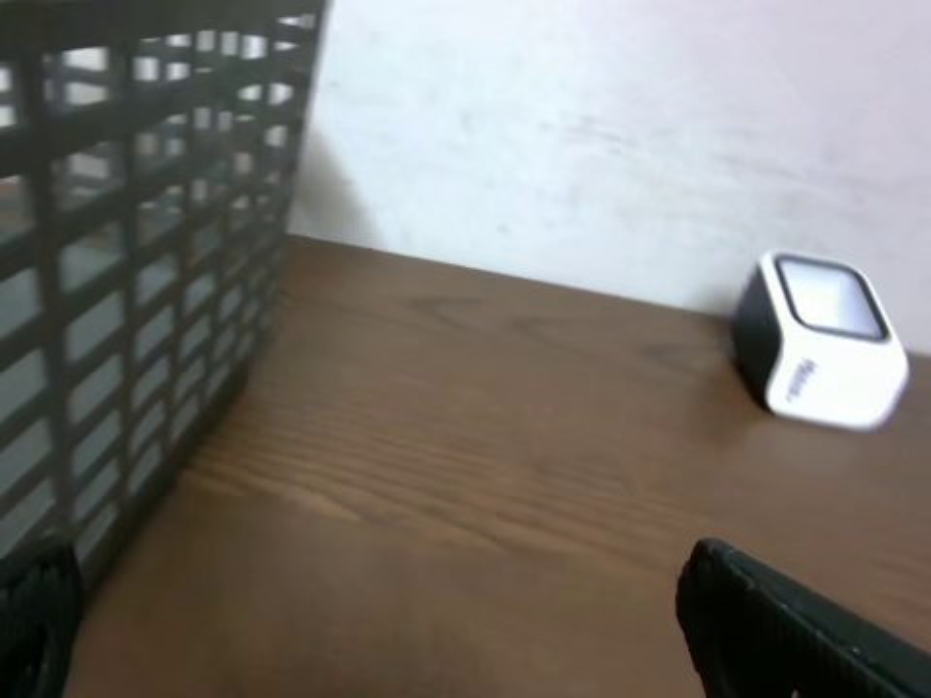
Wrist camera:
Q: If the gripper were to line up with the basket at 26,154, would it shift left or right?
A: Left, as far as I can tell.
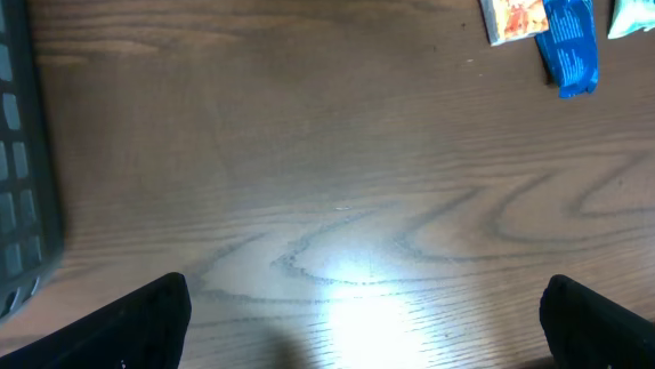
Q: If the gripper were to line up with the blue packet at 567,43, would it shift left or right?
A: Right, as far as I can tell.
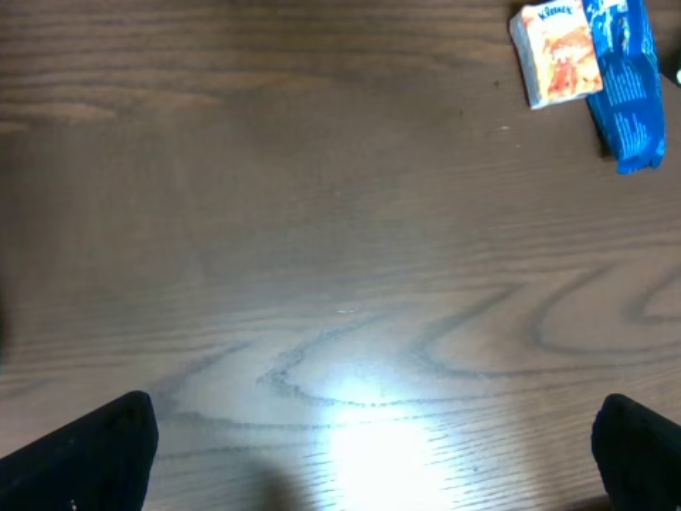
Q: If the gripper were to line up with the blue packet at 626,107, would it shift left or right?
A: Right, as far as I can tell.
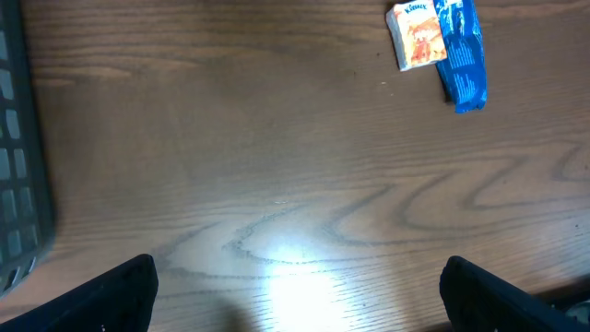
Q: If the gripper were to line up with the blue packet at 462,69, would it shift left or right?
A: Right, as far as I can tell.
